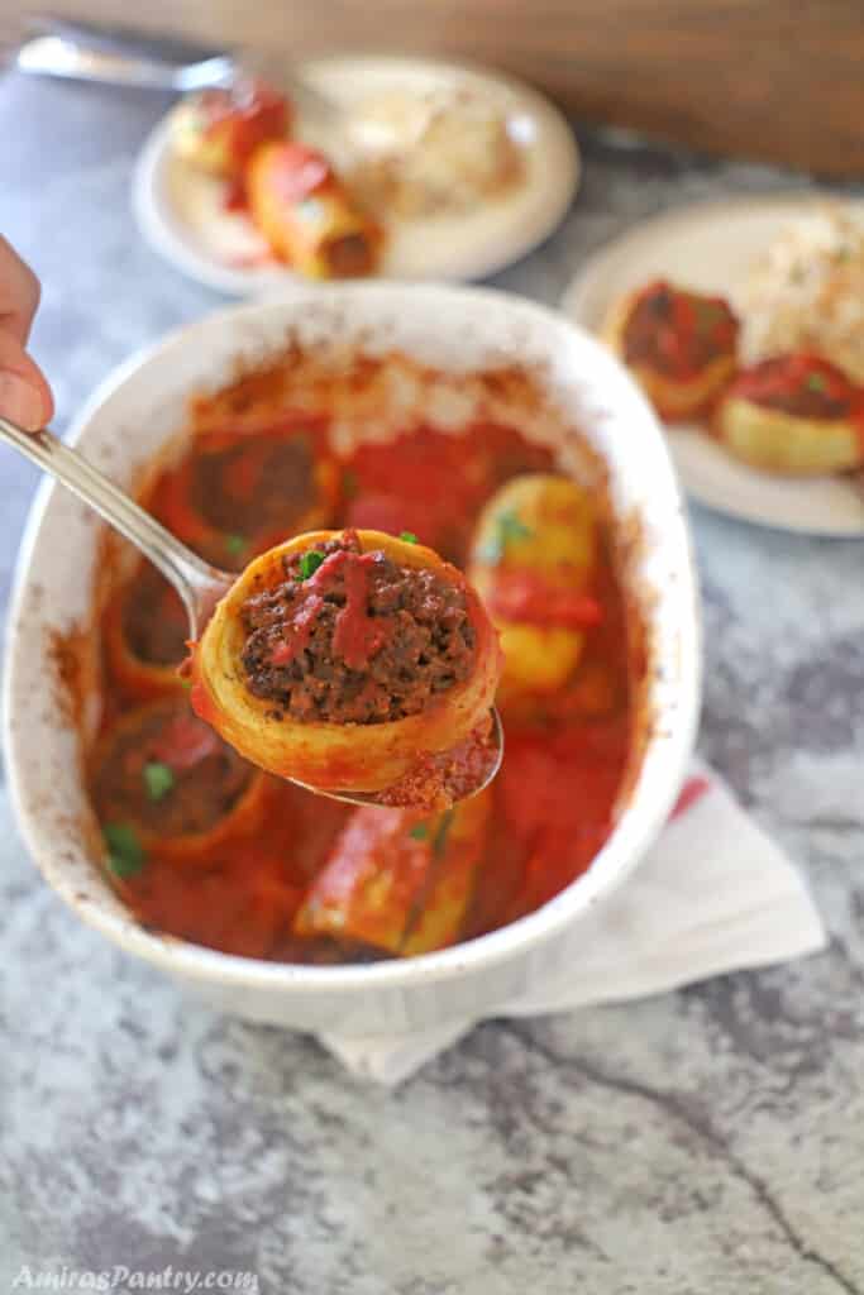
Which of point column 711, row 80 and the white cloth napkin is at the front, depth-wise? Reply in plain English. The closer one is the white cloth napkin.
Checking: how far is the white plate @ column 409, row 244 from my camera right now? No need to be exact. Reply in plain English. Looks like 33 inches.
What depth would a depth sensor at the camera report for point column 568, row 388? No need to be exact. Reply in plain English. Roughly 26 inches.
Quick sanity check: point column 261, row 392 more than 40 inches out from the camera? nope
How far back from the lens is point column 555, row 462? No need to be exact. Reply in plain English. About 27 inches.
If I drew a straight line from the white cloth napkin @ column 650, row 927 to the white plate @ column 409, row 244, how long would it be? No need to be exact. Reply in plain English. They're about 14 inches apart.
